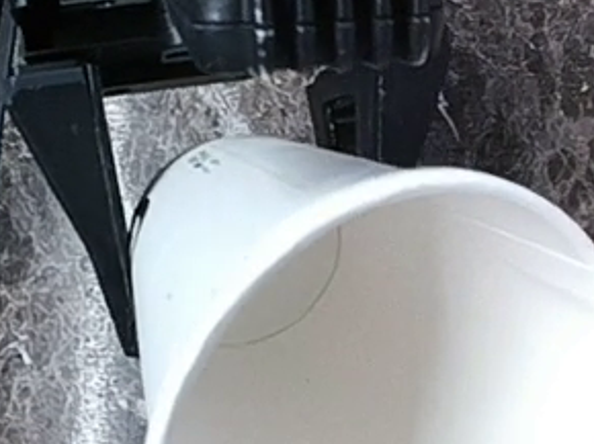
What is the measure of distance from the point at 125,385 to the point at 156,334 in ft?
0.763

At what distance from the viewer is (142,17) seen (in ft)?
0.506

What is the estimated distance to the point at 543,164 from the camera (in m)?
0.338

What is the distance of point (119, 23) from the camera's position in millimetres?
155

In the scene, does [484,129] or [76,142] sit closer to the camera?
[76,142]

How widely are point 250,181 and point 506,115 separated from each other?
263mm

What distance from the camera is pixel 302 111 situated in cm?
35.1

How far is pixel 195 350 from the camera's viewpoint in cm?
8.2

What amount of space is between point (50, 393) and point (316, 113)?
0.206 meters

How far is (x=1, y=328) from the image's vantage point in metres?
0.331

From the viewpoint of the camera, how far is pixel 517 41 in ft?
1.167

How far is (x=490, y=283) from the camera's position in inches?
5.04

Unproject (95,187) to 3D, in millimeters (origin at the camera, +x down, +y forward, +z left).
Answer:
(-8, 156, 46)

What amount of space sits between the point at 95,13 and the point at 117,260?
0.059 metres

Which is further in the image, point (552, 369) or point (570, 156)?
point (570, 156)

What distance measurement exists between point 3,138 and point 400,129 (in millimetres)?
264

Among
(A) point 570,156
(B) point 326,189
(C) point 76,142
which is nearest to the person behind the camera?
(B) point 326,189

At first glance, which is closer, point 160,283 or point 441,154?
point 160,283

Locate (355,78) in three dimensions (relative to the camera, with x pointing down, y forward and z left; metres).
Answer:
(-0.035, 0.169, -0.015)

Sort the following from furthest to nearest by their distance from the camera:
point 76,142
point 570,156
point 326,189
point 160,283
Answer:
point 570,156 → point 76,142 → point 160,283 → point 326,189

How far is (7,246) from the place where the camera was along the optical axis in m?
0.341

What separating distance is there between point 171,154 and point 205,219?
0.803 ft

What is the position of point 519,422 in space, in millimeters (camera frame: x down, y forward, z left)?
(38, 127, -43)
